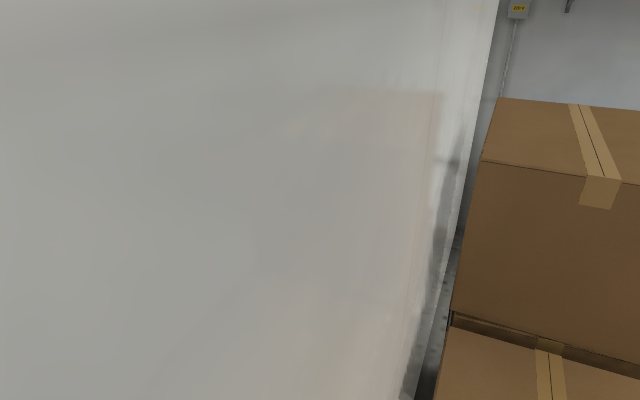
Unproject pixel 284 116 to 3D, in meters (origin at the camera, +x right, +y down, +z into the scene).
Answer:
(-0.012, -0.029, 0.140)

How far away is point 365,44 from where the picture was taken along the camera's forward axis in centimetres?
20.7

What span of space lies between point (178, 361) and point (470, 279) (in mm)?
899

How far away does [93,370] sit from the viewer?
8.4cm

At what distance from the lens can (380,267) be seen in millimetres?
369

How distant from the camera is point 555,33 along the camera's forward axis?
204.4cm

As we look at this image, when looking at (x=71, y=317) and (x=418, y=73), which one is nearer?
(x=71, y=317)

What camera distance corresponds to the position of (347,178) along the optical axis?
223 millimetres

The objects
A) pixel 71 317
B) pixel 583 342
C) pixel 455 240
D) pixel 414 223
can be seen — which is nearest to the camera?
pixel 71 317

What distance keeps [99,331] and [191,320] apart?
3.1cm

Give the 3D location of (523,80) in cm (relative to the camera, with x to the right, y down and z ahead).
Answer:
(111.3, -65.4, 219.4)

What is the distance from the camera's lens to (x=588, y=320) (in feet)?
2.746

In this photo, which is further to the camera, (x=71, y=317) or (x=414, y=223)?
(x=414, y=223)

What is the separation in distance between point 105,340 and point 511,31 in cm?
246.6

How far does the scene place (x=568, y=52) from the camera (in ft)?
6.751

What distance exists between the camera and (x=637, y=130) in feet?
3.038

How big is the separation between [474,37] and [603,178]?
0.426 meters

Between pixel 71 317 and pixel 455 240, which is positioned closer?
pixel 71 317

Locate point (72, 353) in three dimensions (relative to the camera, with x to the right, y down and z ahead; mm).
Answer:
(-48, 30, 78)

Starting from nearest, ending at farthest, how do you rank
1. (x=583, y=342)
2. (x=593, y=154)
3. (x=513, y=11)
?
1. (x=593, y=154)
2. (x=583, y=342)
3. (x=513, y=11)

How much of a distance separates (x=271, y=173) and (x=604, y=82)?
8.161 feet

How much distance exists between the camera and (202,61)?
0.096 meters

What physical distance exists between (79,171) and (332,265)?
0.169 m
